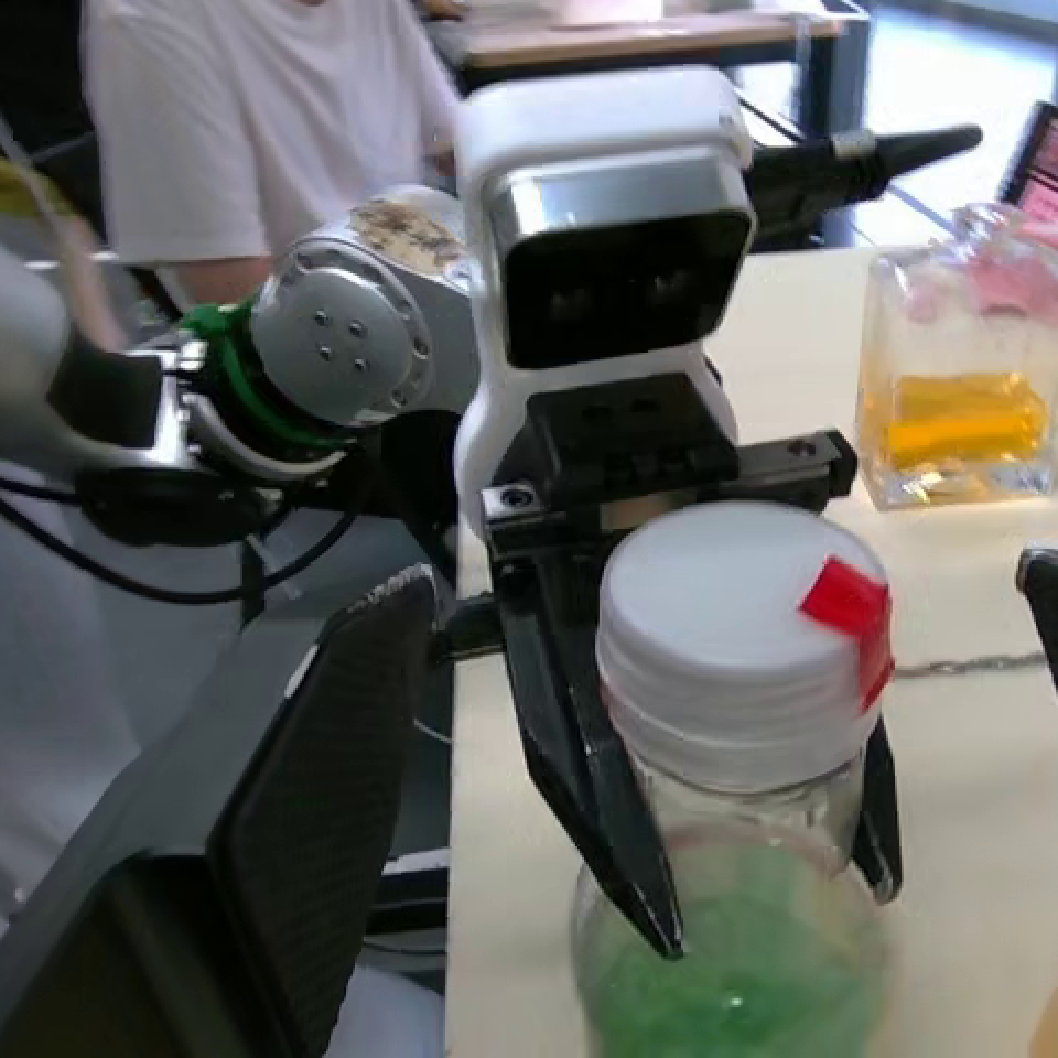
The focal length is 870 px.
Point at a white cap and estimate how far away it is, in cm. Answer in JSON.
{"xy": [732, 693], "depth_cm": 9.5}
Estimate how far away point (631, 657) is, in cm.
10.1
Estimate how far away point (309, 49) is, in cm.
87.6
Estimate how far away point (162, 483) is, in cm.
30.1
